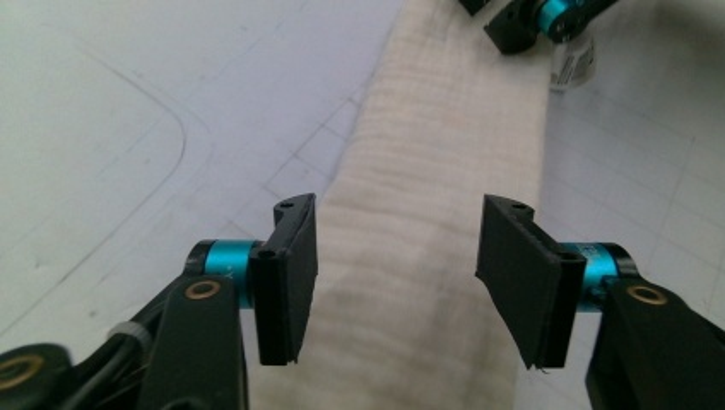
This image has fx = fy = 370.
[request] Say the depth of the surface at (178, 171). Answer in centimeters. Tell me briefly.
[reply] Measured from the camera, the surface at (178, 171) is 15.4 centimeters away.
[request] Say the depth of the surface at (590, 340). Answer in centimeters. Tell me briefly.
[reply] Measured from the camera, the surface at (590, 340) is 13.2 centimeters away.
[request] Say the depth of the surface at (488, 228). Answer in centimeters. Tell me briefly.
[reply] Measured from the camera, the surface at (488, 228) is 9.7 centimeters away.
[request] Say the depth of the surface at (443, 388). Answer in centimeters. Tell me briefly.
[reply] Measured from the camera, the surface at (443, 388) is 12.3 centimeters away.
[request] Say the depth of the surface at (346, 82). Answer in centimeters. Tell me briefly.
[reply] Measured from the camera, the surface at (346, 82) is 18.1 centimeters away.
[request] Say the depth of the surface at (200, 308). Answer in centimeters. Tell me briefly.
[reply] Measured from the camera, the surface at (200, 308) is 6.2 centimeters away.
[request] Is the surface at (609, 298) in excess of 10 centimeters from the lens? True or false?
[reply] False
